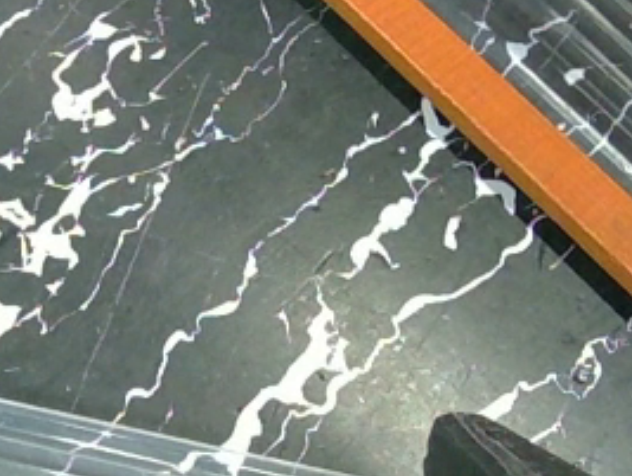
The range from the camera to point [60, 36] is 14 inches.
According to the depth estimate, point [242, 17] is 13 inches from the camera.
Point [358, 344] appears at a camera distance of 12 inches.
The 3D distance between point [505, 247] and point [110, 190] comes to 5 inches.
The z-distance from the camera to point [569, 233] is 12 inches.
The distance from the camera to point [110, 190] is 13 inches.
